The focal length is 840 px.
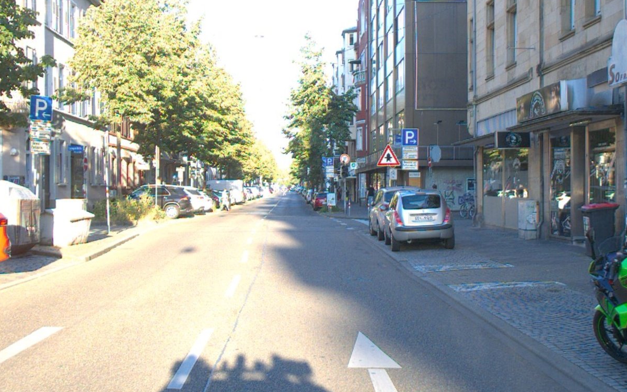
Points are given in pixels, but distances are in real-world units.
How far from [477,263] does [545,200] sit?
6.22 metres

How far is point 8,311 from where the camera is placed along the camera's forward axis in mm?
10787

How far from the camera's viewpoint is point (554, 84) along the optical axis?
74.6ft

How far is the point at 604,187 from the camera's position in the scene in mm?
20000

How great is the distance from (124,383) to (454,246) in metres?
16.1

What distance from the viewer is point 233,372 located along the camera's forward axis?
24.0 feet

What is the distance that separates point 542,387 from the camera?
22.4ft

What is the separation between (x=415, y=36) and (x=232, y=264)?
1446 inches

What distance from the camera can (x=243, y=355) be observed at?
8.14 metres

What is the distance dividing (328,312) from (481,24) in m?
22.1

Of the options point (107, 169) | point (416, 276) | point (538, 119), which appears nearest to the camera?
point (416, 276)

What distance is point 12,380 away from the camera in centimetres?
686

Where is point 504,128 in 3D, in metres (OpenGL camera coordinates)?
(6.23, 2.09, -27.50)

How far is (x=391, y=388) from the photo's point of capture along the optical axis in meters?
6.80

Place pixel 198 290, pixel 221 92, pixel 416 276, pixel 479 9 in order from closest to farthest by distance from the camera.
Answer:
pixel 198 290
pixel 416 276
pixel 479 9
pixel 221 92

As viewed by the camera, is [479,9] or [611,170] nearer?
[611,170]

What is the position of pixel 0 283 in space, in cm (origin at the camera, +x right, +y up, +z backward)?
(-523, -139, -1404)

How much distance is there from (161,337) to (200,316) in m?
1.47

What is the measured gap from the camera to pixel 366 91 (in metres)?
79.5

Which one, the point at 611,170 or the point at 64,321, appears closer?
the point at 64,321

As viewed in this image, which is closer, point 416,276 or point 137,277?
point 137,277

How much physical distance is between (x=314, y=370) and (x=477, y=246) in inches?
608

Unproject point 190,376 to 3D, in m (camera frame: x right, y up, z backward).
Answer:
(-1.05, -1.46, -7.21)
